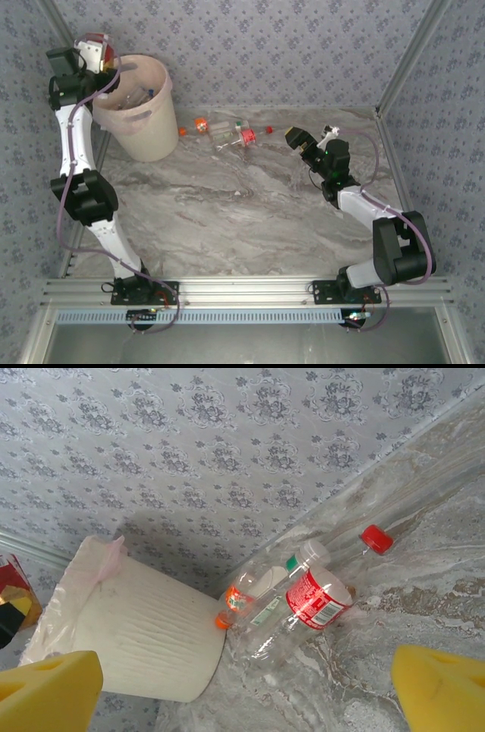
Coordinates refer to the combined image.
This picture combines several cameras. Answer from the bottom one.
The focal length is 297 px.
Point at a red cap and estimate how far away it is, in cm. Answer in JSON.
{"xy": [376, 538], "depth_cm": 29.7}
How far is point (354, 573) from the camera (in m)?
0.360
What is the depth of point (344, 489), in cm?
44.9
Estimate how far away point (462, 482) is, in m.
0.288
